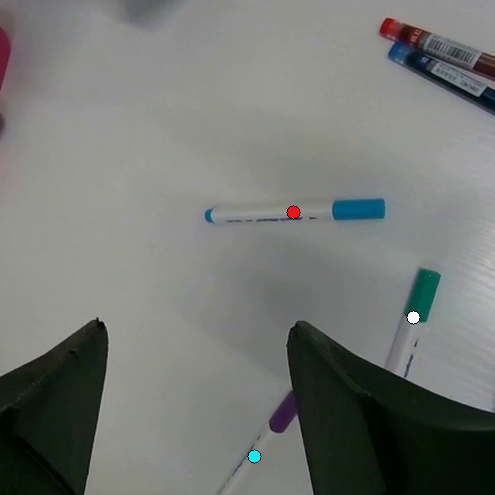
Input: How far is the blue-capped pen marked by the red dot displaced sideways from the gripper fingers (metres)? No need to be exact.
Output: My estimate is 0.06 meters right.
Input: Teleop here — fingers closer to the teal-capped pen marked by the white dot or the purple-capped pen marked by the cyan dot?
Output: Looks like the teal-capped pen.
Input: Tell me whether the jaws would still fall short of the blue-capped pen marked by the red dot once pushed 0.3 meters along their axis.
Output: no
